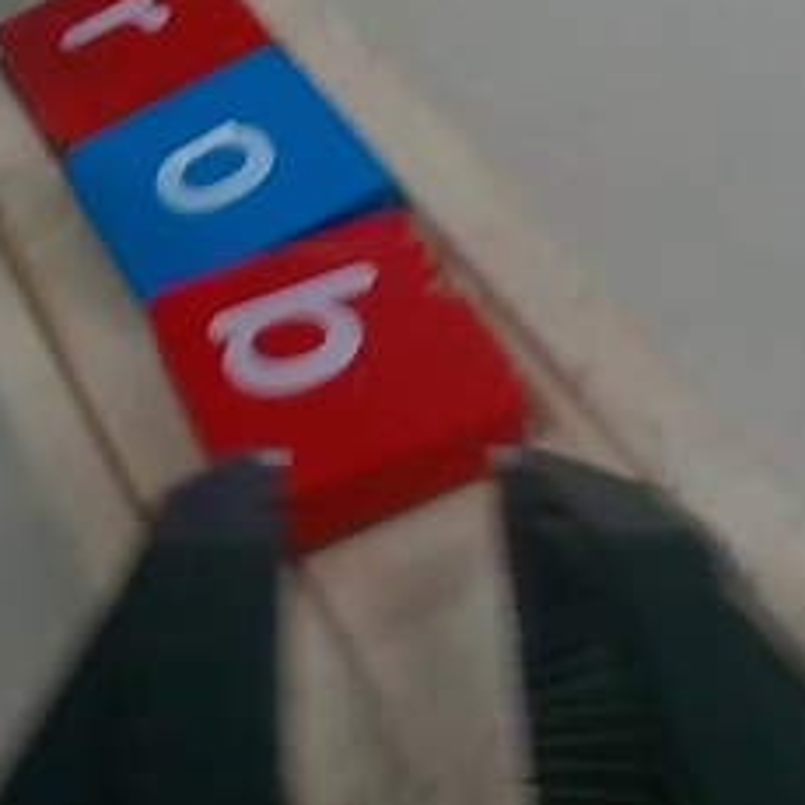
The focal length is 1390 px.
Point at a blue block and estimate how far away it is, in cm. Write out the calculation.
Position in the image: (243, 162)
Edge pixels: (102, 238), (340, 119)
Span in pixels = √((340 - 102)² + (238 - 119)²) = 266 px
Actual span ≈ 3.0 cm
Depth = focal length × actual span / span in pixels = 1390 × 3.0 / 266 = 15.7 cm
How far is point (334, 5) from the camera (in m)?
0.181
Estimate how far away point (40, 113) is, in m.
0.172
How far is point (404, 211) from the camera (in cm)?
14.8
